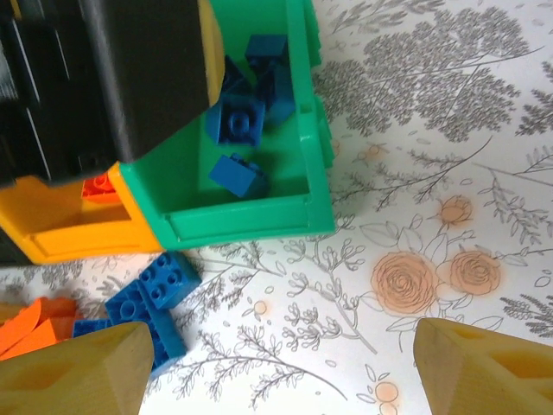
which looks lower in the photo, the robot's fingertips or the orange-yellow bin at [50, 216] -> the robot's fingertips
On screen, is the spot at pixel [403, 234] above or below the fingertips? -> above
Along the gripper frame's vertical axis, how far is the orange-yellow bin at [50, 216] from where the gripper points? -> 0.051 metres down
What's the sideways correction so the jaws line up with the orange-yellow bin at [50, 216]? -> 0.188 metres to the left
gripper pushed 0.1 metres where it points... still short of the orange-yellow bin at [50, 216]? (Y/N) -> Y
